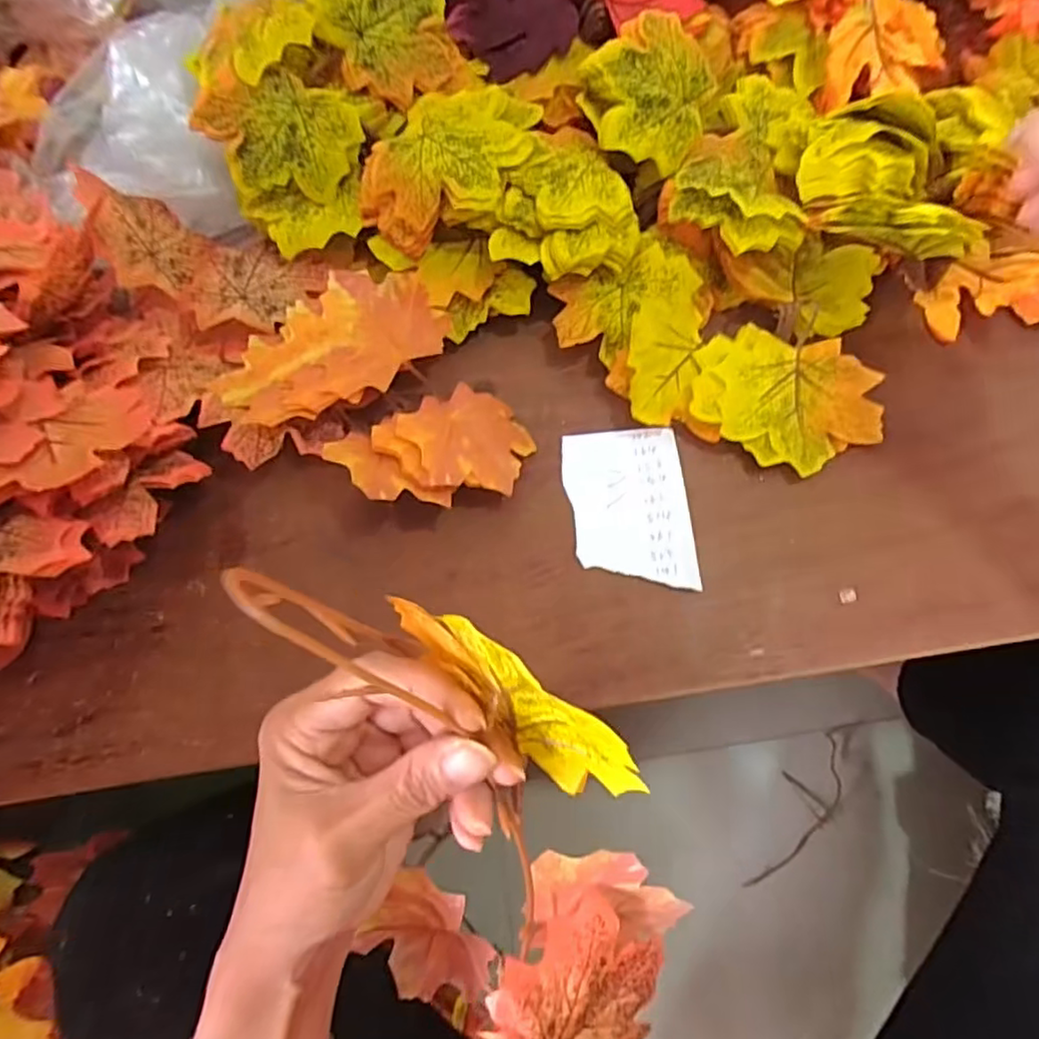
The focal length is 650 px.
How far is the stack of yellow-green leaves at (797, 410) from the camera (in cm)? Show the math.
Edges: (689, 408), (882, 408)
Real span ≈ 11.2 cm
Apparent span = 882 − 689 = 193 px
Depth = focal length × real span ÷ apparent span = 650 × 11.2 ÷ 193 = 37.7 cm
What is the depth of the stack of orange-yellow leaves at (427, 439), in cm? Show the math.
Edges: (363, 493), (518, 422)
Real span ≈ 9.5 cm
Apparent span = √((518 − 363)² + (493 − 422)²) = 170 px
Depth = focal length × real span ÷ apparent span = 650 × 9.5 ÷ 170 = 36.3 cm
